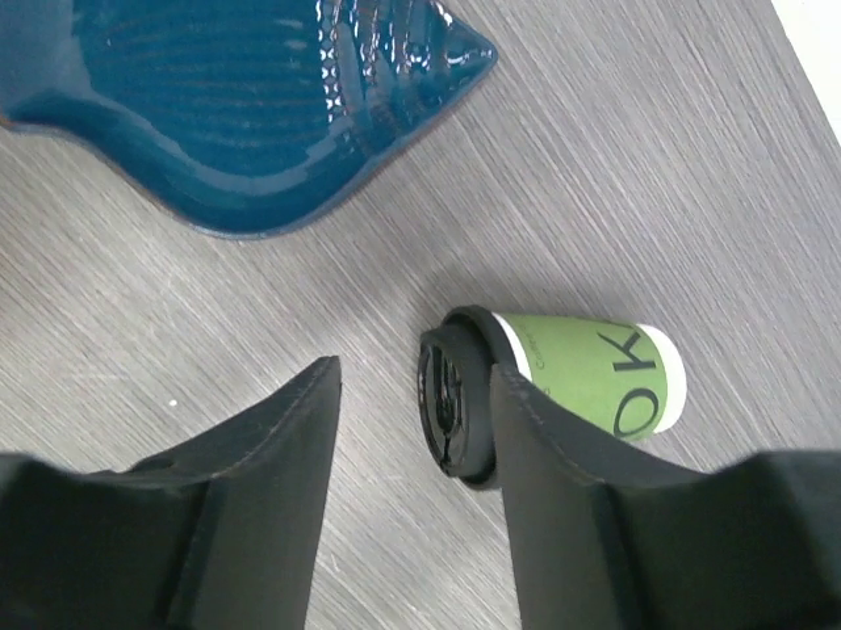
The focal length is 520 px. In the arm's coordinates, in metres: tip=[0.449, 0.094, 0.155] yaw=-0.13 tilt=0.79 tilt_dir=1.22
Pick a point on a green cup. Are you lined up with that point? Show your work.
Green cup: at (618, 374)
Where the gripper would land if lowered straight down: (361, 319)
Gap right in the picture ≈ 0.117 m
Gap up in the picture ≈ -0.021 m
Picture right, in the arm's axes = (cos(yaw), sin(yaw)) = (cos(-0.13), sin(-0.13)) = (0.992, -0.130)
Picture up, in the arm's axes = (-sin(yaw), cos(yaw)) = (0.130, 0.992)
Move = gap right * picture right + gap up * picture up = 0.117 * (0.992, -0.130) + (-0.021) * (0.130, 0.992) = (0.113, -0.036) m
Target = tip + move = (0.449, 0.094) + (0.113, -0.036) = (0.562, 0.058) m
Length of the move = sqrt(0.113^2 + (-0.036)^2) = 0.119 m
Lined up (within 0.02 m)? 0.119 >= 0.02, so no
